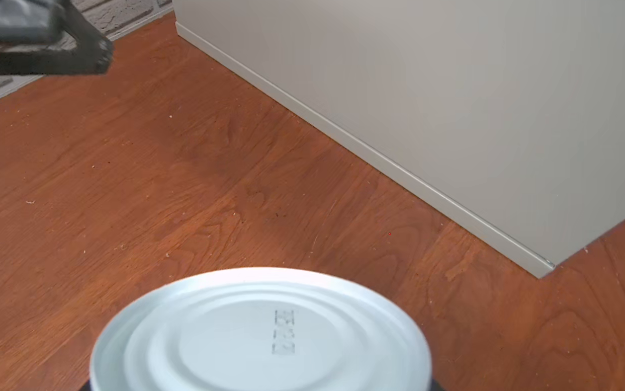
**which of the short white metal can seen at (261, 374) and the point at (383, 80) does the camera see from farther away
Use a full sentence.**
Of the short white metal can seen at (261, 374) and the point at (383, 80), the one sitting further away is the point at (383, 80).

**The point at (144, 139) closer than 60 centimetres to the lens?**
Yes.

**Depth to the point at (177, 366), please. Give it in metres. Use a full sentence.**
Seen from the camera, the point at (177, 366) lies at a depth of 0.070 metres.

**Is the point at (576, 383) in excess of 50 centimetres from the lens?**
No.

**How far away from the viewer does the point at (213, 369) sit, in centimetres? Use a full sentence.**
Looking through the camera, the point at (213, 369) is about 7.1 centimetres away.

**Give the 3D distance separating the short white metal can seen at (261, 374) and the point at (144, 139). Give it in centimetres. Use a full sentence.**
The point at (144, 139) lies at a distance from the short white metal can seen at (261, 374) of about 37.7 centimetres.

